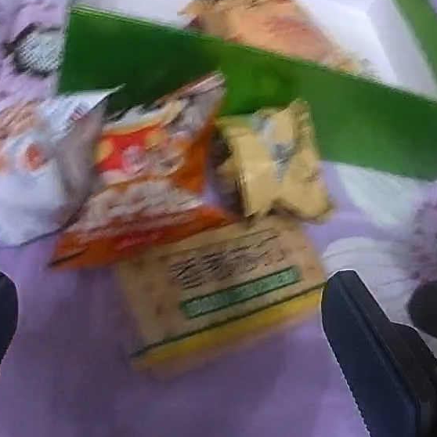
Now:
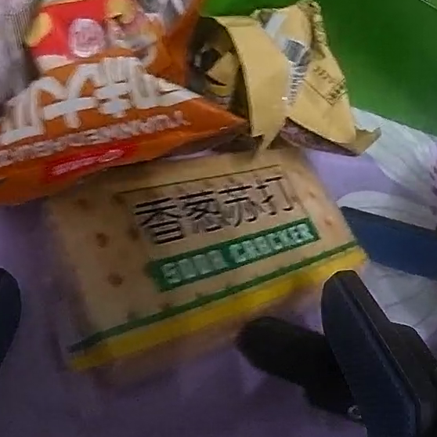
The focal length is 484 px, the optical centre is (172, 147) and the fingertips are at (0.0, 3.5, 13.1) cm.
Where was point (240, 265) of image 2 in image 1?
[243, 301]
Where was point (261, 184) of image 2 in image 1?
[260, 243]
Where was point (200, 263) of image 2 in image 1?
[215, 300]
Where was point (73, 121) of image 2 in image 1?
[128, 218]
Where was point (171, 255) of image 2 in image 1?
[195, 295]
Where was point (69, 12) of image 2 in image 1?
[121, 140]
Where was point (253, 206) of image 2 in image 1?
[253, 259]
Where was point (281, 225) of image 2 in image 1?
[274, 271]
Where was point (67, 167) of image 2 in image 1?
[126, 244]
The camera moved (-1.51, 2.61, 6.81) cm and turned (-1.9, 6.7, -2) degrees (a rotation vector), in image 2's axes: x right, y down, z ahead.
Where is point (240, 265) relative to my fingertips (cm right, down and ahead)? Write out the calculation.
In image 1: (243, 301)
Lens distortion: small
Without the rotation = (243, 301) rotated by (1.9, -6.7, 2) degrees = (180, 283)
Disparity in x = 180 - 240 = -60 px
Pixels from centre = 180 - 172 = 8 px
Depth = (focal length × move right - pixels from centre × move ahead) / disparity = (484 × (-1.51) - 8 × 6.81) / (-60) = (-730.84 - 54.48) / (-60) = -785.32 / (-60) = 13.1 cm
Right of the camera = (x - centre x) × depth / focal length = (240 - 172) × 13.1 / 484 = 1.8 cm
Down from the camera = (y - centre y) × depth / focal length = (265 - 147) × 13.1 / 484 = 3.2 cm
Offset = (right, down, depth) - fingertips = (1.8, 3.2, 13.1) - (0.0, 3.5, 13.1) = (1.8, -0.3, 0.0) cm
Between the fingers? yes
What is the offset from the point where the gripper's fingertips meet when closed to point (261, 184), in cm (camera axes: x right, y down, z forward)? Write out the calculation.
In image 1: (260, 243)
Lens distortion: small
Without the rotation = (260, 243) rotated by (1.9, -6.7, 2) degrees = (199, 227)
Disparity in x = 199 - 261 = -62 px
Pixels from centre = 199 - 172 = 27 px
Depth = (focal length × move right - pixels from centre × move ahead) / disparity = (484 × (-1.51) - 27 × 6.81) / (-62) = (-730.84 - 183.87) / (-62) = -914.71 / (-62) = 14.8 cm
Right of the camera = (x - centre x) × depth / focal length = (261 - 172) × 14.8 / 484 = 2.7 cm
Down from the camera = (y - centre y) × depth / focal length = (184 - 147) × 14.8 / 484 = 1.1 cm
Offset = (right, down, depth) - fingertips = (2.7, 1.1, 14.8) - (0.0, 3.5, 13.1) = (2.7, -2.4, 1.7) cm
Between the fingers? no
